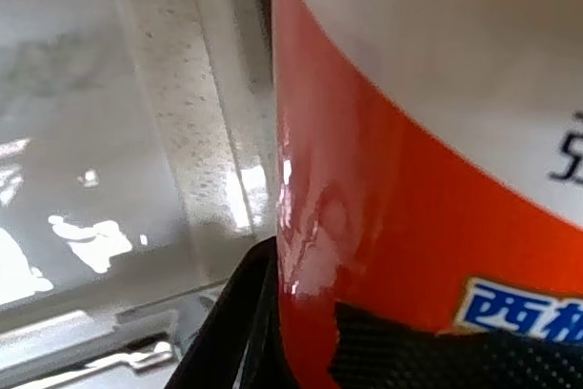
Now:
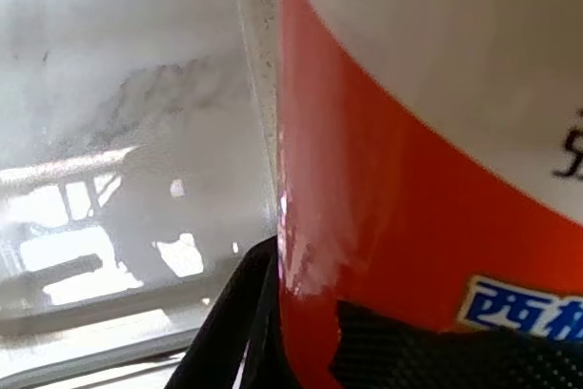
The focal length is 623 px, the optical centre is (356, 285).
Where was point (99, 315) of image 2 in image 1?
out of view
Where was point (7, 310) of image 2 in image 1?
out of view
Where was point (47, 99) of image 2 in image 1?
out of view
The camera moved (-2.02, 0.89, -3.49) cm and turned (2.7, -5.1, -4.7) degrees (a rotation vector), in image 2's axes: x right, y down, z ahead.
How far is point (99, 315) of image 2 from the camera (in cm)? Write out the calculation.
Match in image 1: out of view, so can't triangulate
Estimated depth ≈ 48.2 cm
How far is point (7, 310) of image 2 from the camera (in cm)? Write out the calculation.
Match in image 1: out of view, so can't triangulate
Estimated depth ≈ 46.0 cm
